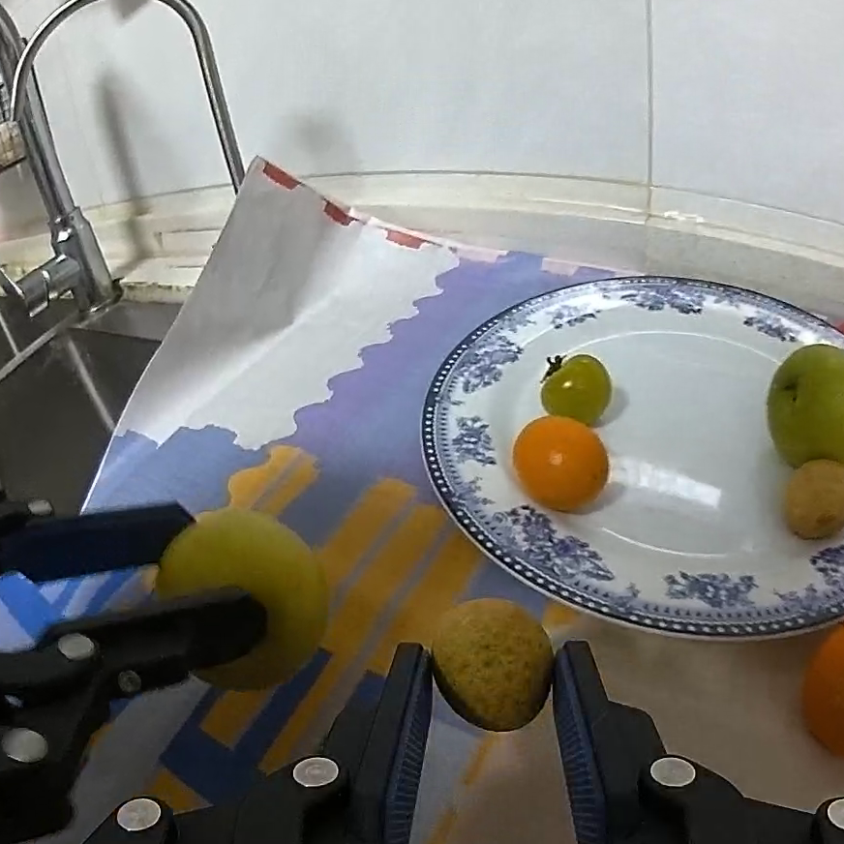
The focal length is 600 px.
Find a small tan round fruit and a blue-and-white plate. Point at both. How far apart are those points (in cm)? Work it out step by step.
Small tan round fruit: pixel (491, 651), depth: about 11.4 cm
Blue-and-white plate: pixel (684, 547), depth: about 19.0 cm
Gap in the image plane: about 6.5 cm
Depth gap = 19.0 - 11.4 = 7.6 cm
Distance = sqrt(gap in the image plane^2 + depth gap^2) = sqrt(6.5^2 + 7.6^2) = 10.0 cm
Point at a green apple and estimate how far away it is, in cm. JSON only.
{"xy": [824, 394], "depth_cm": 18.2}
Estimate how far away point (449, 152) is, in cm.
32.5
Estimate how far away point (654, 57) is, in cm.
23.3
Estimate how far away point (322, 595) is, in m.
0.159
